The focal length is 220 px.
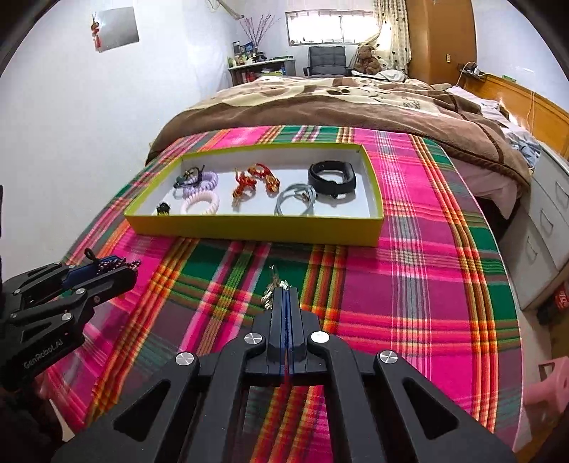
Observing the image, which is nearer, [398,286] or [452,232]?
[398,286]

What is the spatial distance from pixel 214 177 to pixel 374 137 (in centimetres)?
28.7

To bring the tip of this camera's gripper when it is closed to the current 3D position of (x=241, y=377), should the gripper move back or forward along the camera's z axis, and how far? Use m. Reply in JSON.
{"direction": "back", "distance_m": 0.071}

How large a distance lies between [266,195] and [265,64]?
2.774 meters

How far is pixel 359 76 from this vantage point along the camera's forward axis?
181.5 centimetres

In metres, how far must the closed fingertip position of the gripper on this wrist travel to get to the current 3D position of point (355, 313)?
0.054

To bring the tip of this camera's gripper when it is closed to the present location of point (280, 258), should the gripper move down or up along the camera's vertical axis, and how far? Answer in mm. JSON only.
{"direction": "up", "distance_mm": 20}

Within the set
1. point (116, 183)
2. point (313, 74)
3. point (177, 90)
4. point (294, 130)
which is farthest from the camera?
point (313, 74)

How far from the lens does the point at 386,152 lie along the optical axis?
30.2 centimetres

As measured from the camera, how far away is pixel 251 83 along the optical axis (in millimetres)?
1242

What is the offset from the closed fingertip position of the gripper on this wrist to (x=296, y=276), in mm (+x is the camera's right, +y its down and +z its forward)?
(10, -7, 42)

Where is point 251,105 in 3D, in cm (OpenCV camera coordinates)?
(-12.9, -54.1, 76.7)

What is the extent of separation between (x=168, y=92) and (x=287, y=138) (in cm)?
177.2

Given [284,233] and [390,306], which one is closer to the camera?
[390,306]

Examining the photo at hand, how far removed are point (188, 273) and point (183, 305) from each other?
32 millimetres

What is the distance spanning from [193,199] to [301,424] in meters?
0.256

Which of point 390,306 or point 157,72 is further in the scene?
point 157,72

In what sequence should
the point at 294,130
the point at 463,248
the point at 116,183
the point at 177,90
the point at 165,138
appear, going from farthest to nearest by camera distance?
the point at 177,90, the point at 116,183, the point at 165,138, the point at 294,130, the point at 463,248

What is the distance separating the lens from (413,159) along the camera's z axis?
0.283 m

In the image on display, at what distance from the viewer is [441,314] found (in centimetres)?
12.7

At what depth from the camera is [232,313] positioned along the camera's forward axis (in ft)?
0.508

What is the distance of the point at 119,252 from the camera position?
216mm

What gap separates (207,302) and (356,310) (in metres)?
0.115

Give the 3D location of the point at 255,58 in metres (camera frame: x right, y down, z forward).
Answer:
(-0.337, -2.248, 2.021)

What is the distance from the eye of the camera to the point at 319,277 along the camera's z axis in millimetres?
167

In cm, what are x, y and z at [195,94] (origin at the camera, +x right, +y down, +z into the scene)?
(-86.6, -142.5, 168.4)

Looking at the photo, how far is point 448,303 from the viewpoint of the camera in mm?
132
